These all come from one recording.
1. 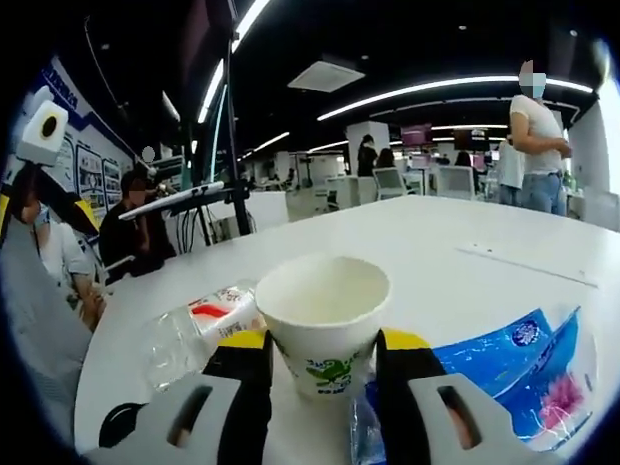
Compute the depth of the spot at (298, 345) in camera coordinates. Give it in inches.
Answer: Close to 3.4 in.
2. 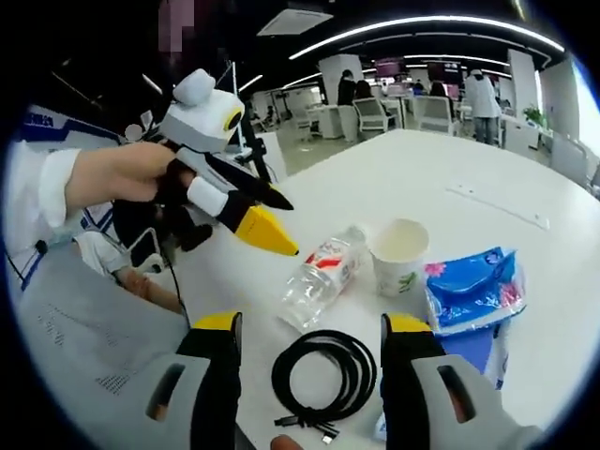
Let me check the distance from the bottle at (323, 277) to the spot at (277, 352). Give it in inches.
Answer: Estimated: 4.4 in.
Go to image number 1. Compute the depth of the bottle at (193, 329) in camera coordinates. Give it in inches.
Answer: Approximately 4.9 in.
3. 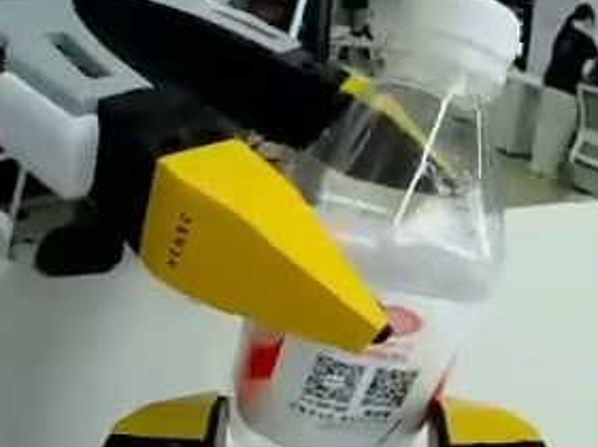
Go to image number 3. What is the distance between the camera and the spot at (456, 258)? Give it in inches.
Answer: Roughly 3.4 in from the viewpoint.
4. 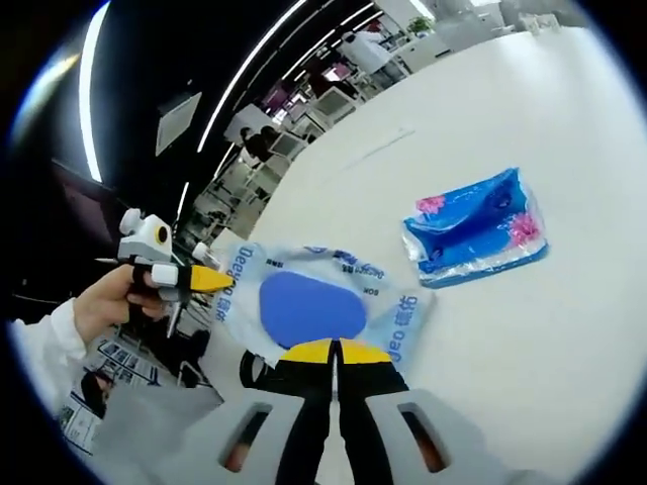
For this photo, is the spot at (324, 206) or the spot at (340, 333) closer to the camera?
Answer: Should be the spot at (340, 333).
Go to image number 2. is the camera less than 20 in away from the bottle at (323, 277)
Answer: Yes.
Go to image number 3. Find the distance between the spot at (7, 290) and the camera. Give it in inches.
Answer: The depth is 15.0 in.
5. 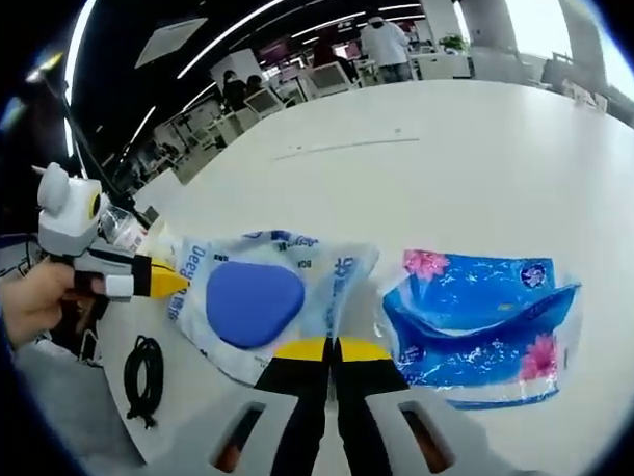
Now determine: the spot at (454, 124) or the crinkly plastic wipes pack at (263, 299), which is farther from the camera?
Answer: The spot at (454, 124) sits farther back.
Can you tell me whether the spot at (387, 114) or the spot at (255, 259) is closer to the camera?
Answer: Pretty sure it's the spot at (255, 259).
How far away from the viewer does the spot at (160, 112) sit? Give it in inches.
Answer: 149.4 in.
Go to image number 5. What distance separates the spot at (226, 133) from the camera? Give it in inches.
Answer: I'd estimate 140.6 in.
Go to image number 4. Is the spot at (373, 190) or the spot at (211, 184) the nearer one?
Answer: The nearer one is the spot at (373, 190).
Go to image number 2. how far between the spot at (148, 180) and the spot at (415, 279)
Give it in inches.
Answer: Looks like 11.8 in.
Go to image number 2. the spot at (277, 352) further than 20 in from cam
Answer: No.
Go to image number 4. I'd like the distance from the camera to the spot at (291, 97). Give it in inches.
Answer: Roughly 112.4 in.
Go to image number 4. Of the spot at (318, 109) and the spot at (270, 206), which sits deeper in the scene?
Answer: Probably the spot at (318, 109).
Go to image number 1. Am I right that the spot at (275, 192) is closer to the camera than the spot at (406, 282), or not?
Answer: No.
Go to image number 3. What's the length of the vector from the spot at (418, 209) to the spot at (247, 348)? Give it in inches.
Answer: Around 2.0 in, point to point.
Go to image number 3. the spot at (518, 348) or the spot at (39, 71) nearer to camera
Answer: The spot at (39, 71).
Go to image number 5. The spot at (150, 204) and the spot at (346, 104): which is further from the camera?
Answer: It's the spot at (150, 204).
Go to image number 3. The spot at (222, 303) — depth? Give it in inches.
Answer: About 3.3 in from the camera.
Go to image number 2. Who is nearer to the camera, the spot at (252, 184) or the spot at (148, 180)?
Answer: That would be the spot at (148, 180).
